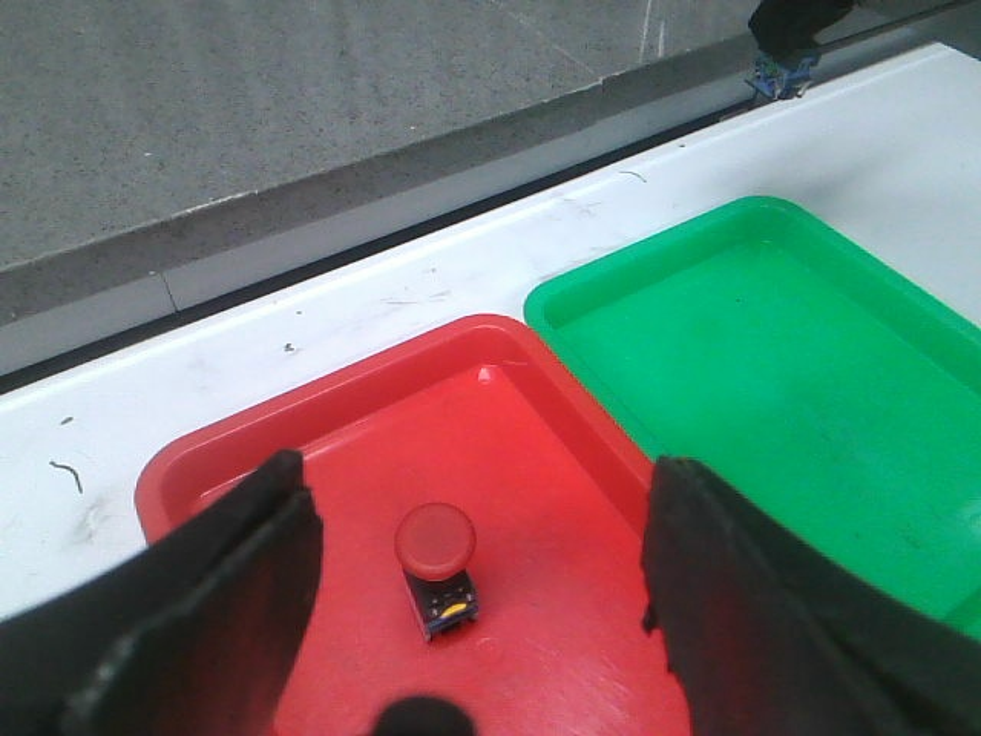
Query: Estimate the distance that separates the red button @ (434, 537) and the red tray @ (468, 417).
[A] 7.3 cm
[B] 14.9 cm
Result: [B] 14.9 cm
Query: In the real world, how wide is the red button?
[A] 17.6 cm
[B] 8.0 cm
[C] 1.7 cm
[D] 3.6 cm
Result: [D] 3.6 cm
Query: What's the depth of the red tray @ (468, 417) in this frame?
[A] 88.5 cm
[B] 49.5 cm
Result: [B] 49.5 cm
Query: For the red button and the green tray @ (751, 345), which is farther from the camera?
[A] the red button
[B] the green tray
Result: [B] the green tray
